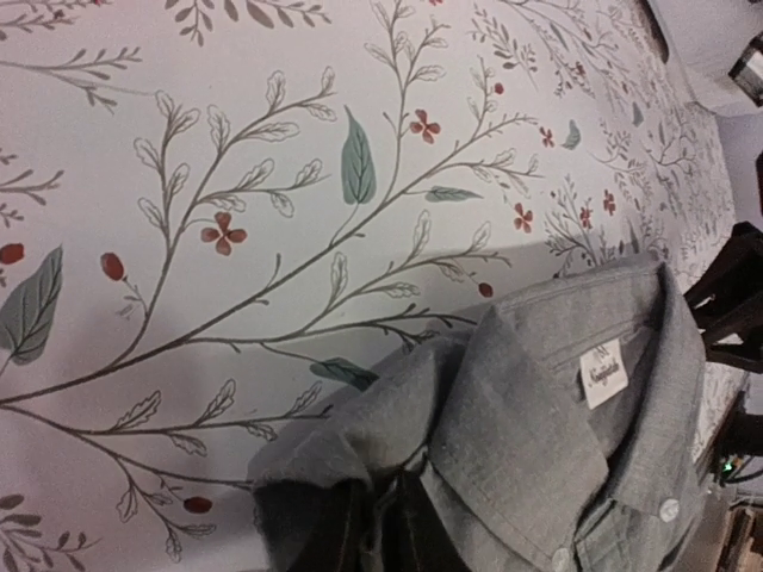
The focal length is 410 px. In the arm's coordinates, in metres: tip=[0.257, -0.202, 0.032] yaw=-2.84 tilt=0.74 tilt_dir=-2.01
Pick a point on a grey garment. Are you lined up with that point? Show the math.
Grey garment: pixel (544, 483)
Where the gripper would land if lowered vertically: (370, 480)
Error right in the picture ~ 0.061 m
Error up in the picture ~ -0.015 m
Picture right, in the arm's axes = (cos(yaw), sin(yaw)) = (cos(-2.84), sin(-2.84)) = (-0.955, -0.297)
Picture up, in the arm's axes = (-sin(yaw), cos(yaw)) = (0.297, -0.955)
Move = error right * picture right + error up * picture up = 0.061 * (-0.955, -0.297) + (-0.015) * (0.297, -0.955) = (-0.063, -0.004) m
Target = tip + move = (0.257, -0.202) + (-0.063, -0.004) = (0.194, -0.206) m
Length of the move = sqrt((-0.063)**2 + (-0.004)**2) = 0.063 m
Lined up (within 0.02 m)? 0.063 >= 0.02, so no
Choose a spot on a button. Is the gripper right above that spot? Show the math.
Button: pixel (669, 511)
Where the gripper would land if lowered vertically: (370, 480)
Error right in the picture ~ 0.144 m
Error up in the picture ~ -0.055 m
Picture right, in the arm's axes = (cos(yaw), sin(yaw)) = (cos(-2.84), sin(-2.84)) = (-0.955, -0.297)
Picture up, in the arm's axes = (-sin(yaw), cos(yaw)) = (0.297, -0.955)
Move = error right * picture right + error up * picture up = 0.144 * (-0.955, -0.297) + (-0.055) * (0.297, -0.955) = (-0.154, 0.010) m
Target = tip + move = (0.257, -0.202) + (-0.154, 0.010) = (0.103, -0.192) m
Length of the move = sqrt((-0.154)**2 + 0.010**2) = 0.154 m
Lined up (within 0.02 m)? 0.154 >= 0.02, so no
